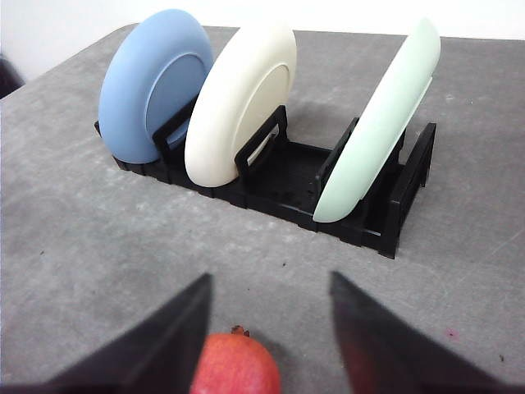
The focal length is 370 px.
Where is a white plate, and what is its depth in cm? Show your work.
Pixel: (250, 77)
Edge pixels: (189, 175), (286, 25)
Size in pixels = √((286 − 189)² + (175 − 25)²) = 179 px
True size ≈ 17.5 cm
Distance from the camera = focal length × true size ÷ size in pixels = 370 × 17.5 ÷ 179 = 36.2 cm
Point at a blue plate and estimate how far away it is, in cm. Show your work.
Pixel: (161, 65)
Edge pixels: (109, 149), (191, 17)
Size in pixels = √((191 − 109)² + (149 − 17)²) = 155 px
True size ≈ 18.2 cm
Distance from the camera = focal length × true size ÷ size in pixels = 370 × 18.2 ÷ 155 = 43.4 cm
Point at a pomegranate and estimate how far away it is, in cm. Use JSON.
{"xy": [235, 364], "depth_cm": 24.4}
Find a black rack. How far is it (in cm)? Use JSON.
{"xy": [281, 185], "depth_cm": 45.2}
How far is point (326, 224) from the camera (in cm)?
38.3
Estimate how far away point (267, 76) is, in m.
0.360
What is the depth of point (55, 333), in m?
0.366
